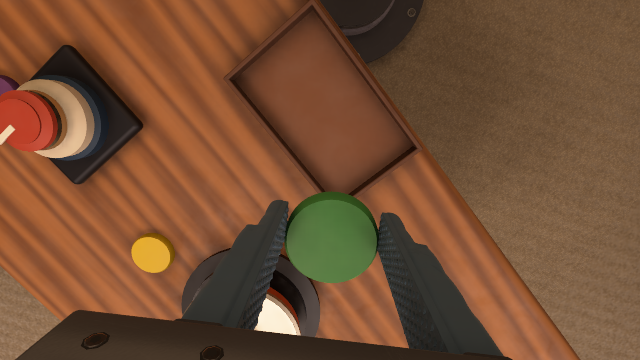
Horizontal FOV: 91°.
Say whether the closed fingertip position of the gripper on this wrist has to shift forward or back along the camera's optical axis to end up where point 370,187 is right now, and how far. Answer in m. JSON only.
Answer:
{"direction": "forward", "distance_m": 0.203}

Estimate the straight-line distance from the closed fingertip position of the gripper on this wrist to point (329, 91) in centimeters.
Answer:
24.1

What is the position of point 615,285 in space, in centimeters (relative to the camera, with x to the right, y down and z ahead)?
(117.3, 41.9, 126.2)

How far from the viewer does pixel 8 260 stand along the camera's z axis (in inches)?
18.89

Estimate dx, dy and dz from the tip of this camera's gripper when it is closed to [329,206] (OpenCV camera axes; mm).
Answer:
(-3, -12, -14)

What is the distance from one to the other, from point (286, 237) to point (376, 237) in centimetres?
5.6

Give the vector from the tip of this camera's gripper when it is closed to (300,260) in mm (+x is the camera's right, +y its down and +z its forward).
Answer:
(-21, 23, -5)

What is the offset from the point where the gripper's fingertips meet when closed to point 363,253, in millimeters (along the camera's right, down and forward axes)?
(19, 17, -8)

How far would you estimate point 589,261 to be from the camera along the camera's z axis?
1241 mm

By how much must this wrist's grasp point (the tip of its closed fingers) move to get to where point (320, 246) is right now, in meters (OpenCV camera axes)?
(-0.008, 0.013, -0.009)

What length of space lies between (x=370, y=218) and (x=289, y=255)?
0.056 metres

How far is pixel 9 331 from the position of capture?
1.410m

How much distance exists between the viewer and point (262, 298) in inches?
5.11

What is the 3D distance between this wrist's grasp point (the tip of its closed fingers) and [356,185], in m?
0.229

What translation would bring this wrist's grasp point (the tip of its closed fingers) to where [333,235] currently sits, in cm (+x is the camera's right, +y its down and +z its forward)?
(0.0, 0.6, -1.1)

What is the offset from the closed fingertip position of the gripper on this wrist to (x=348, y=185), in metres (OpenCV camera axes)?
(0.030, -0.021, 0.224)

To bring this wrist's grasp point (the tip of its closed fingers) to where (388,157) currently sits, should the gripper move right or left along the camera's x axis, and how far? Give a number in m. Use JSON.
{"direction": "right", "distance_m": 0.082}

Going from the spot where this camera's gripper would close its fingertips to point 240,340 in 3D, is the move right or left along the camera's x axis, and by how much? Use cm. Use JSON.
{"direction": "left", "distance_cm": 2.6}

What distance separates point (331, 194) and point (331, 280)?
5.6 cm

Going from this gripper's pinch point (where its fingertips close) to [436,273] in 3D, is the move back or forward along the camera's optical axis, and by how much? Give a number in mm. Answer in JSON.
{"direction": "back", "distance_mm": 75}
